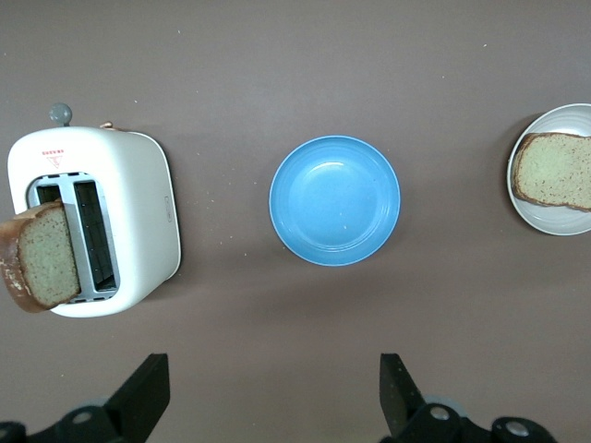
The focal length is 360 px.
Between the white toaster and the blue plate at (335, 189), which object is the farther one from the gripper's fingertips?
blue plate
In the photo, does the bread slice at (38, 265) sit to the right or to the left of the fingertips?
left
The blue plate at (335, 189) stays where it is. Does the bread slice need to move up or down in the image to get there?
up
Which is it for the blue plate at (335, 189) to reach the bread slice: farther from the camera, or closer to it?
closer
